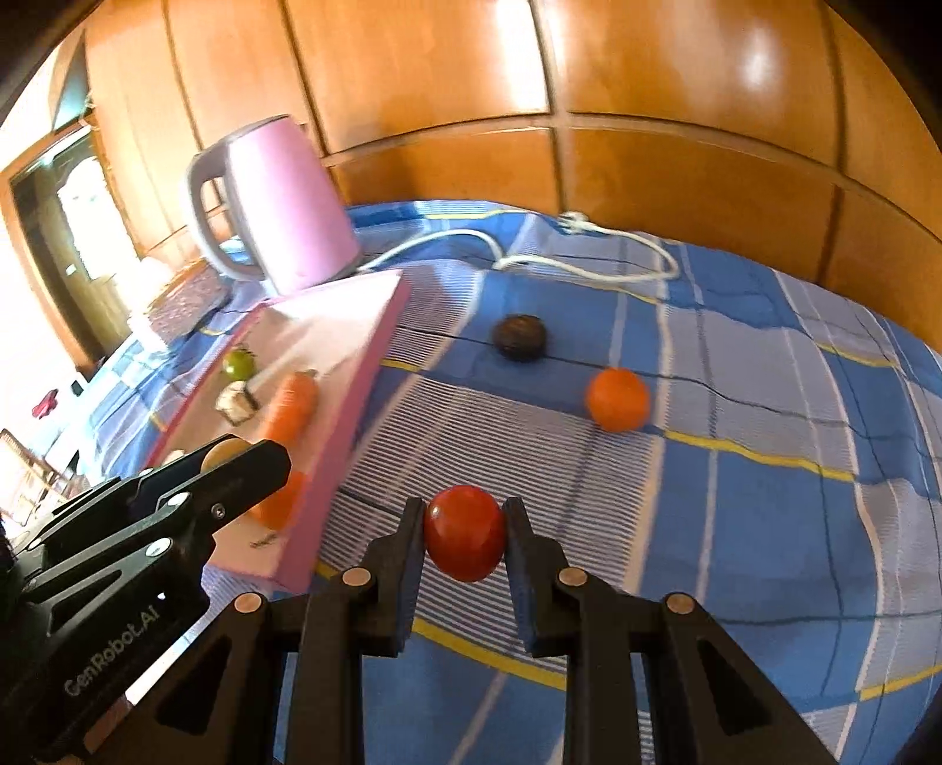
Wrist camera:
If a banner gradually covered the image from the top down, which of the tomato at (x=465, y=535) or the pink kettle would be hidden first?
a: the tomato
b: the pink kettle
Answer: b
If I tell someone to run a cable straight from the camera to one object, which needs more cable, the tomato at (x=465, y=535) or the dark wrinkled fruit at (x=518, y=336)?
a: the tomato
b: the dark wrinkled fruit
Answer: b
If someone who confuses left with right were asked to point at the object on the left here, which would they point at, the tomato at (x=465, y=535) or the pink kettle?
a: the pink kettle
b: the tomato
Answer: b
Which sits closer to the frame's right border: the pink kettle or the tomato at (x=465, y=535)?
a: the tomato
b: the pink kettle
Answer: a
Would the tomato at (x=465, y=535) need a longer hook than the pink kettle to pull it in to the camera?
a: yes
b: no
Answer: b
